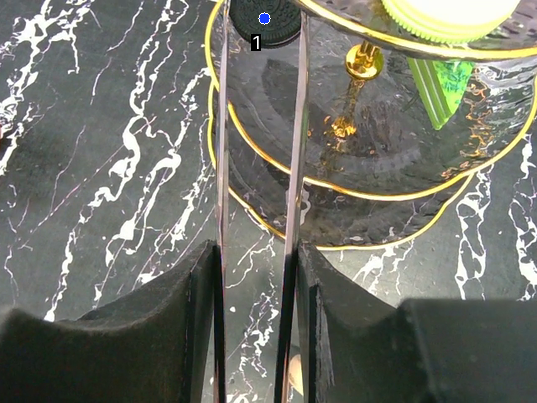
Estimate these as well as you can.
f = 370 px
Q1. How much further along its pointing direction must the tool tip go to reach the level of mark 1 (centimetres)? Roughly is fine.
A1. 7 cm.

